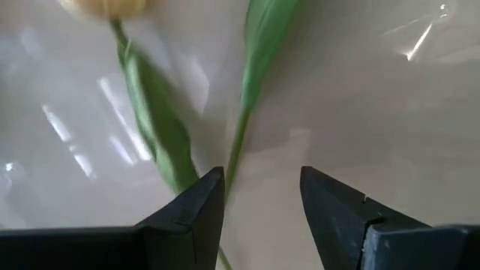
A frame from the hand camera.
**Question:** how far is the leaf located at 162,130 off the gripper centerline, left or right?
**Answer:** 5.0 cm left, approximately.

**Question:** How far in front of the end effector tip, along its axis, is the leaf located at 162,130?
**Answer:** Still 1.6 cm.

